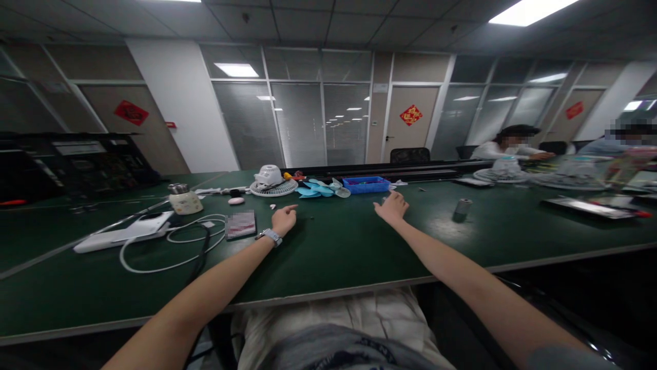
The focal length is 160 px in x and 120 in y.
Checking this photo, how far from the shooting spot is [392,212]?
1.458ft

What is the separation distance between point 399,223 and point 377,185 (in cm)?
34.3

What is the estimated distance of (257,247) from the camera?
0.314 meters

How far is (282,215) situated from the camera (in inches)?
17.44

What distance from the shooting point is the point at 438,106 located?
299.5 cm

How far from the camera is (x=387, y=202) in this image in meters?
0.475

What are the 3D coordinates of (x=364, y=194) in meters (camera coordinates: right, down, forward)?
(0.155, 0.044, 0.718)

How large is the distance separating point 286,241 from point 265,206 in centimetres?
30.0

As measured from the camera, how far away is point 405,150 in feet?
5.189

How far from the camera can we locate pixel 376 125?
3.095 meters

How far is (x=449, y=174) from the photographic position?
0.925m

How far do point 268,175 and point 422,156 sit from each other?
160.1 cm

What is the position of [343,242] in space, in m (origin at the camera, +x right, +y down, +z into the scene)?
(0.033, 0.179, 0.396)

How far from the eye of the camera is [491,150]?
1.656 metres

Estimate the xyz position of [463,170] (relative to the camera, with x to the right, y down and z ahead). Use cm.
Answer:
(88.3, -14.4, 106.7)
